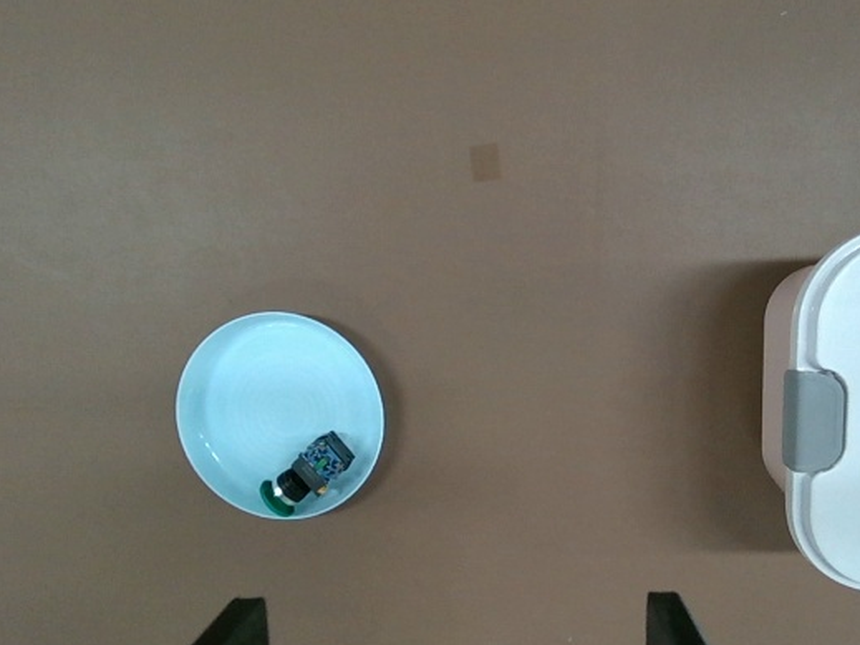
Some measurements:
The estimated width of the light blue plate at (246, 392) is 186 millimetres.
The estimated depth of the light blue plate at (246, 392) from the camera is 572 millimetres.
